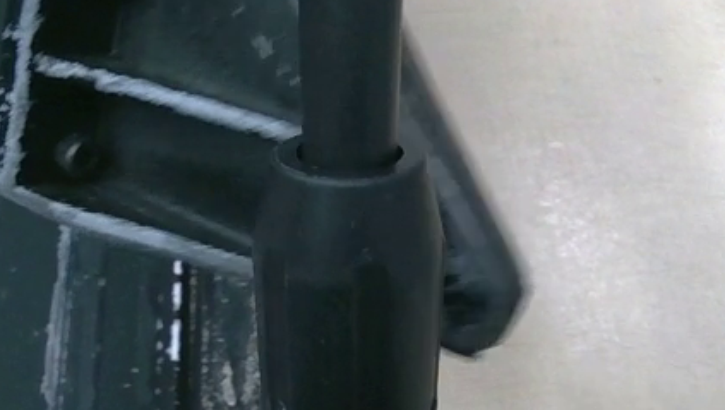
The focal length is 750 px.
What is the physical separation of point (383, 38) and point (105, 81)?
0.053 metres

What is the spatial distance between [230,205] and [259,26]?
29 millimetres

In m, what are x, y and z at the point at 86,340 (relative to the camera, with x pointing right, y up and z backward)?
(-0.129, -0.064, -0.344)

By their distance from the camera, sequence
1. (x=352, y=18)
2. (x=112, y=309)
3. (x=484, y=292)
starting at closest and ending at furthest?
(x=352, y=18), (x=484, y=292), (x=112, y=309)

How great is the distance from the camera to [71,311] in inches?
13.89

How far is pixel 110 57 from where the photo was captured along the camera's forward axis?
0.124 meters

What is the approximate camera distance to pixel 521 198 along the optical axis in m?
0.314

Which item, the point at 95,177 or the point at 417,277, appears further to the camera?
the point at 95,177

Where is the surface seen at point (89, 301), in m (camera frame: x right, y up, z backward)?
(-0.130, -0.046, -0.353)

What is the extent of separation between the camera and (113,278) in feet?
1.166

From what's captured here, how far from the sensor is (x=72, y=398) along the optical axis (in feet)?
1.088

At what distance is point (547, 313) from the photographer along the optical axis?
28.9 centimetres

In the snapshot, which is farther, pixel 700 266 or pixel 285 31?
pixel 700 266

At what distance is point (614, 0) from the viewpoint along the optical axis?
0.343 meters

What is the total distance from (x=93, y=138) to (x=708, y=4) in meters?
0.291

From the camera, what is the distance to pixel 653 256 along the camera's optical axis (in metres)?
0.287

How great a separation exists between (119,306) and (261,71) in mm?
262

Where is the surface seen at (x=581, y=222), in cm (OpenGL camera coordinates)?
(8.9, -0.7, -30.2)

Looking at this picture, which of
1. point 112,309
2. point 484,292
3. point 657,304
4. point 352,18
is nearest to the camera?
point 352,18

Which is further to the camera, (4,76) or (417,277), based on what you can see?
(4,76)

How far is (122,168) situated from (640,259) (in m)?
0.220

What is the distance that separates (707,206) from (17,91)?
25.5cm

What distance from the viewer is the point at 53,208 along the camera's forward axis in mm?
123
